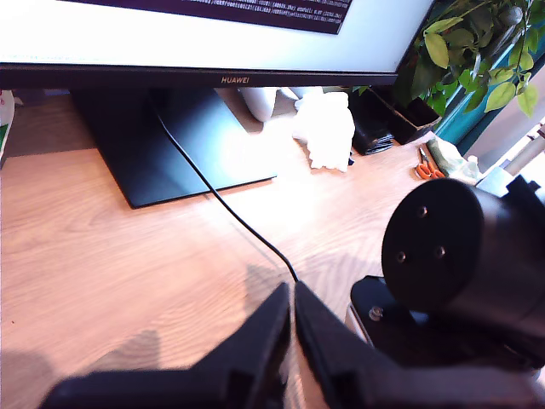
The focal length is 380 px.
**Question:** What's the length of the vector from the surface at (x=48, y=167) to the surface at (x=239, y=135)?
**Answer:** 22.2 cm

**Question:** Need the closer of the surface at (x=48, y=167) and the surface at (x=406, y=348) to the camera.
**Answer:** the surface at (x=406, y=348)

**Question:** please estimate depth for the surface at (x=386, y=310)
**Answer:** 20.3 cm

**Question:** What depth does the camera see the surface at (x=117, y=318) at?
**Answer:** 29.2 cm

